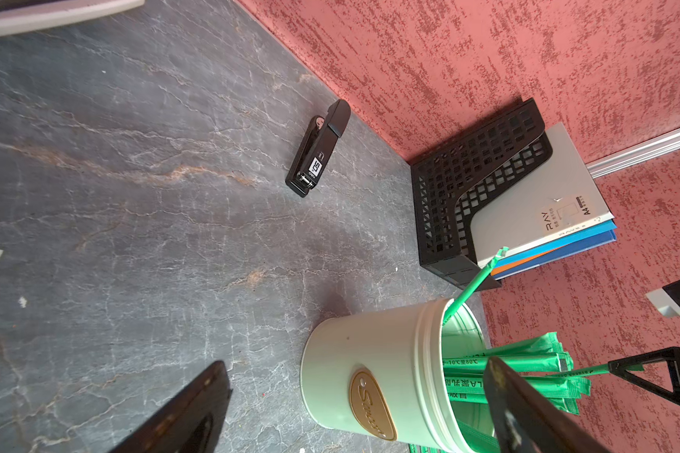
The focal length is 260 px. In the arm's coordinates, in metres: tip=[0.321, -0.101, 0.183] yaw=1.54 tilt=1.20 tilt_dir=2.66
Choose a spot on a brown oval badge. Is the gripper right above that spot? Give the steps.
Brown oval badge: pixel (370, 409)
Spot straight below the gripper: (186, 378)
Error right in the picture ≈ 0.113 m
Error up in the picture ≈ -0.020 m
Picture right, in the arm's axes = (cos(yaw), sin(yaw)) = (cos(1.54), sin(1.54)) = (0.031, 1.000)
Picture up, in the arm's axes = (-sin(yaw), cos(yaw)) = (-1.000, 0.031)
Move = error right × picture right + error up × picture up = 0.113 × (0.031, 1.000) + (-0.020) × (-1.000, 0.031) = (0.024, 0.112) m
Target = tip + move = (0.321, -0.101) + (0.024, 0.112) = (0.345, 0.011) m
Length of the move = √(0.024² + 0.112²) = 0.115 m
Lined up (within 0.02 m)? 0.115 ≥ 0.02, so no
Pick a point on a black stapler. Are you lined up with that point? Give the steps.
Black stapler: pixel (324, 131)
Spot straight below the gripper: (186, 378)
Error right in the picture ≈ 0.069 m
Error up in the picture ≈ 0.271 m
Picture right, in the arm's axes = (cos(yaw), sin(yaw)) = (cos(1.54), sin(1.54)) = (0.031, 1.000)
Picture up, in the arm's axes = (-sin(yaw), cos(yaw)) = (-1.000, 0.031)
Move = error right × picture right + error up × picture up = 0.069 × (0.031, 1.000) + 0.271 × (-1.000, 0.031) = (-0.269, 0.077) m
Target = tip + move = (0.321, -0.101) + (-0.269, 0.077) = (0.052, -0.024) m
Length of the move = √((-0.269)² + 0.077²) = 0.280 m
Lined up (within 0.02 m)? 0.280 ≥ 0.02, so no
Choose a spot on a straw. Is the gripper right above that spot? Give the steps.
Straw: pixel (459, 302)
Spot straight below the gripper: (186, 378)
Error right in the picture ≈ 0.147 m
Error up in the picture ≈ 0.055 m
Picture right, in the arm's axes = (cos(yaw), sin(yaw)) = (cos(1.54), sin(1.54)) = (0.031, 1.000)
Picture up, in the arm's axes = (-sin(yaw), cos(yaw)) = (-1.000, 0.031)
Move = error right × picture right + error up × picture up = 0.147 × (0.031, 1.000) + 0.055 × (-1.000, 0.031) = (-0.050, 0.149) m
Target = tip + move = (0.321, -0.101) + (-0.050, 0.149) = (0.271, 0.048) m
Length of the move = √((-0.050)² + 0.149²) = 0.157 m
Lined up (within 0.02 m)? 0.157 ≥ 0.02, so no
